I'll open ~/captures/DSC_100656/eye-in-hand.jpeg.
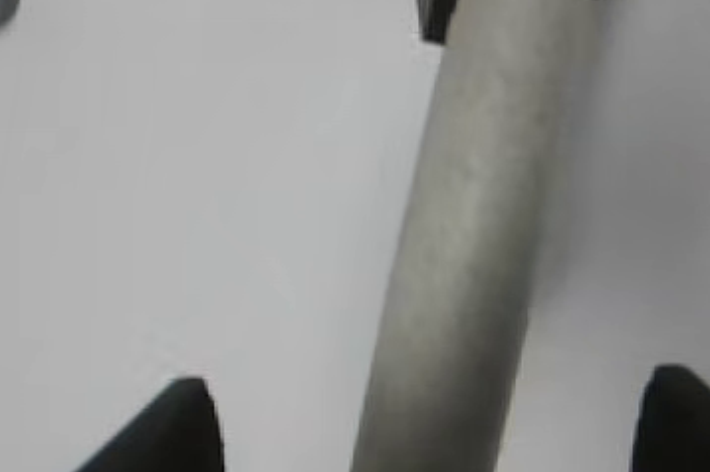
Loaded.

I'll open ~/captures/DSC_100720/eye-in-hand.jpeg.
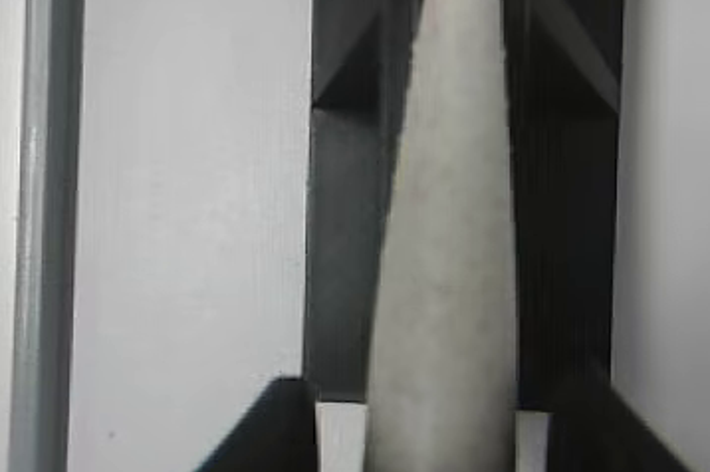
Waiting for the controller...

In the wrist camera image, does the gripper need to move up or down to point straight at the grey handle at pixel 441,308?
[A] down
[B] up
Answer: B
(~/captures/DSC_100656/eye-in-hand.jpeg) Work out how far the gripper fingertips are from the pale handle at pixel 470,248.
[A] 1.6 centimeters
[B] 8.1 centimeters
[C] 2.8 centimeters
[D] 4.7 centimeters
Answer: C
